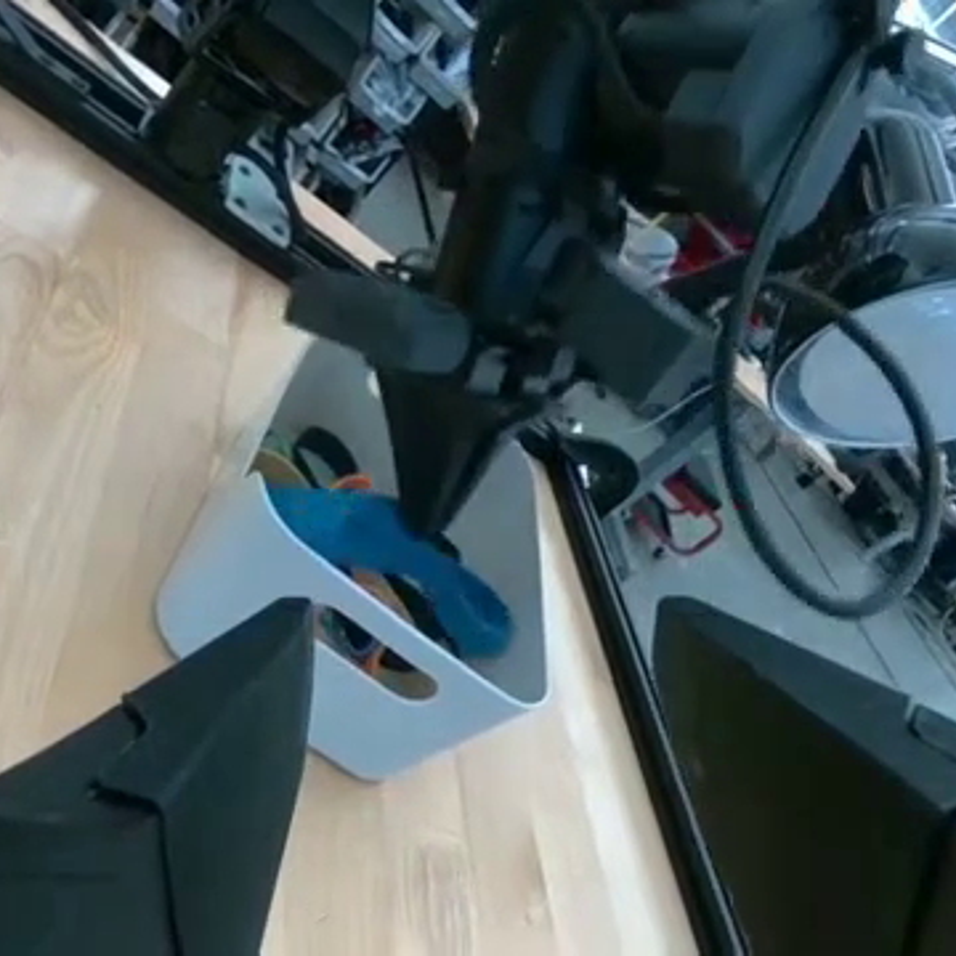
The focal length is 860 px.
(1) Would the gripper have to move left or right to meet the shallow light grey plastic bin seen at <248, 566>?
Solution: Left.
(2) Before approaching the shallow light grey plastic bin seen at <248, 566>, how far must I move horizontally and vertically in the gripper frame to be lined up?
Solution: Left: 6 centimeters; down: 7 centimeters.
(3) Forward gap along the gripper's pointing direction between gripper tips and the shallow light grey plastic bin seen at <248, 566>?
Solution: 16 centimeters.
